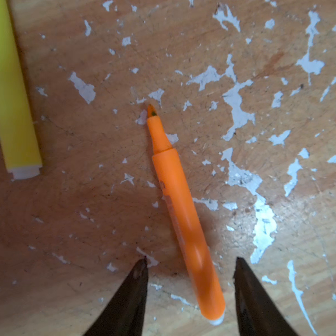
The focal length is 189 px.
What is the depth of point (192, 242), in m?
0.106
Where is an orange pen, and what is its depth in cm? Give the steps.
Pixel: (182, 209)
Edge pixels: (170, 219), (196, 210)
Apparent size = √((196 − 170)² + (219 − 210)²) = 28 px
Physical size ≈ 1.6 cm
Distance = focal length × physical size ÷ apparent size = 189 × 1.6 ÷ 28 = 10.8 cm
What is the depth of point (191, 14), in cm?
11.6
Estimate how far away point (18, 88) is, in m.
0.107
